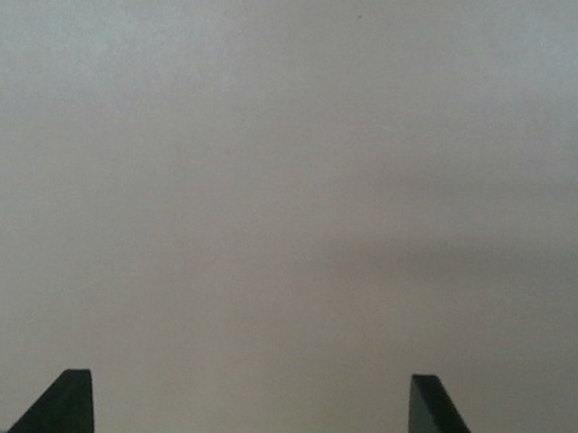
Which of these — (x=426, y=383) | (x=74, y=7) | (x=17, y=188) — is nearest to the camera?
(x=426, y=383)

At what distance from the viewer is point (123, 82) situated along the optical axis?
2.017 ft

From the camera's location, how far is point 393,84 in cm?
61.8

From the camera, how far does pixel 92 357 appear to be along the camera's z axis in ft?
2.274

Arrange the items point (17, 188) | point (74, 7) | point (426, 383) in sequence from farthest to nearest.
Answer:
point (17, 188) > point (74, 7) > point (426, 383)

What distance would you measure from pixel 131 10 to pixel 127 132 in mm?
138

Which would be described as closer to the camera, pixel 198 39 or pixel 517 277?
pixel 198 39

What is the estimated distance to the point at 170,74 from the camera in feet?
2.012

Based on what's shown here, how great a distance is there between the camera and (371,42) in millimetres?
607

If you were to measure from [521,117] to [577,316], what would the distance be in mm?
267

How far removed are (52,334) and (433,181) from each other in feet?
1.684

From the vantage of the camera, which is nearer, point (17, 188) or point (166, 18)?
point (166, 18)

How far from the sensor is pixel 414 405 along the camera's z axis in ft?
0.491

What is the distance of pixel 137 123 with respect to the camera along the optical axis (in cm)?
62.5

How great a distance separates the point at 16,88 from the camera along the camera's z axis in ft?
2.019

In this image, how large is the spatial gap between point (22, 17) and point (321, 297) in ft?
1.566

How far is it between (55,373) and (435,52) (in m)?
0.617

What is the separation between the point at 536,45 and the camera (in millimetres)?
611

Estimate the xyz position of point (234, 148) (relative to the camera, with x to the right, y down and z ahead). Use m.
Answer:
(-0.064, -0.081, 0.633)

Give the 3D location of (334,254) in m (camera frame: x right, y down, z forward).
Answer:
(0.056, 0.046, 0.664)

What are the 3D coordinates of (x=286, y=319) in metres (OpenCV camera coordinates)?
(-0.004, 0.129, 0.683)

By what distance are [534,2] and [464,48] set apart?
9.2cm

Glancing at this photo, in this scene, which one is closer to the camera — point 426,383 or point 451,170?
point 426,383
